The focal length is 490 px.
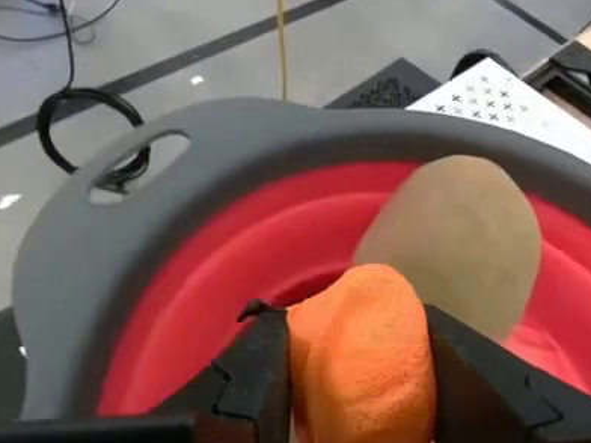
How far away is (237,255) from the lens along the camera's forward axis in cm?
16.1

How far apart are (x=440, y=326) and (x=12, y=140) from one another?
1.669 m

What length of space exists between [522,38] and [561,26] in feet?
0.893

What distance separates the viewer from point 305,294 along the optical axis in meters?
0.175

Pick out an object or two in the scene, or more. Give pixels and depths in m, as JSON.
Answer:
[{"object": "olive-brown oval fruit", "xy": [459, 247], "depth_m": 0.125}]

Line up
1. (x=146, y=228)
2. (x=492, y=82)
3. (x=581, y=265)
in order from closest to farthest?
1. (x=146, y=228)
2. (x=581, y=265)
3. (x=492, y=82)

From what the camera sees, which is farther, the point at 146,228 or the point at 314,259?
the point at 314,259

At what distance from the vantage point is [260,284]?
16.6 cm

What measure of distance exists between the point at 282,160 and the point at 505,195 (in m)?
0.068

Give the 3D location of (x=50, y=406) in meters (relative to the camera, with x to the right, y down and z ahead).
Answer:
(-0.050, 0.038, 0.100)

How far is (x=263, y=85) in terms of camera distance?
5.833 ft

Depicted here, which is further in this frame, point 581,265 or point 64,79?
point 64,79

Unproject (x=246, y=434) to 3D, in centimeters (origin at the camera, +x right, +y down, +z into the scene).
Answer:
(-0.6, 2.5, 5.5)

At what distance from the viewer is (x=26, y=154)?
1.466 m

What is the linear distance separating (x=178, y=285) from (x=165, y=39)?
6.247 ft

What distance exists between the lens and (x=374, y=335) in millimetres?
87

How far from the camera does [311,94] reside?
1.782 m

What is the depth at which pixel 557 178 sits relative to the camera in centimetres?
16.4
